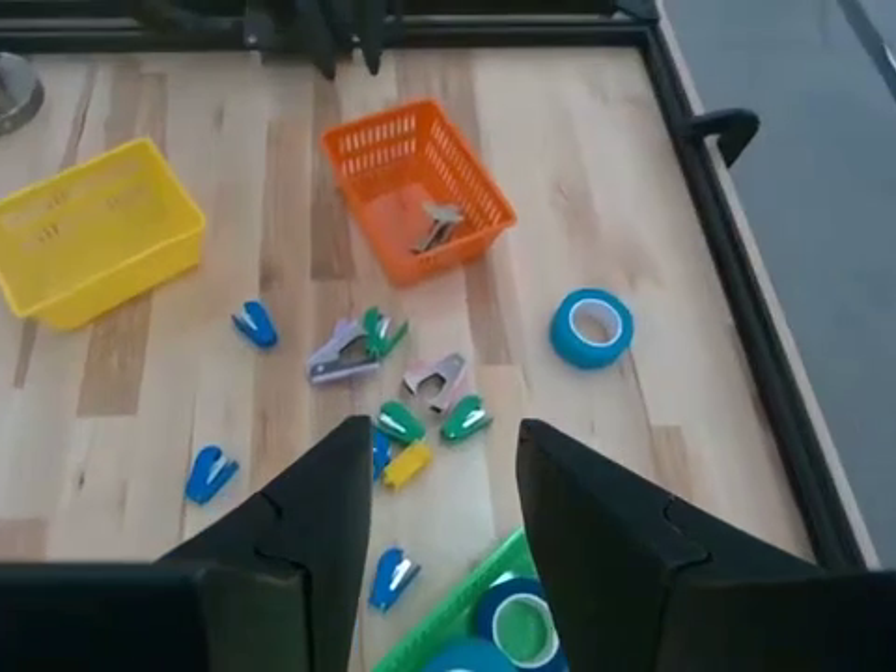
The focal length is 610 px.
Query: In the frame, is the orange bin near (x=407, y=165) to the right or to the left of the blue stapler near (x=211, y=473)?
a: right
b: left
Result: a
Query: Which way in the image, up or down, should the robot move the blue stapler to put it at the roll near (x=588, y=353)?
a: up
b: down
Result: a
Query: the move from the orange bin near (x=407, y=165) to the roll near (x=588, y=353) in camera left/right, up/down, forward/back?
a: 0.138 meters left, then 0.176 meters up, then 0.101 meters back
b: 0.138 meters left, then 0.176 meters down, then 0.101 meters back
c: 0.138 meters right, then 0.176 meters down, then 0.101 meters back
d: 0.138 meters right, then 0.176 meters up, then 0.101 meters back
Result: c
Query: Is the roll too wide relative to a 0.03 meters gripper opening?
a: No
b: Yes
Result: b
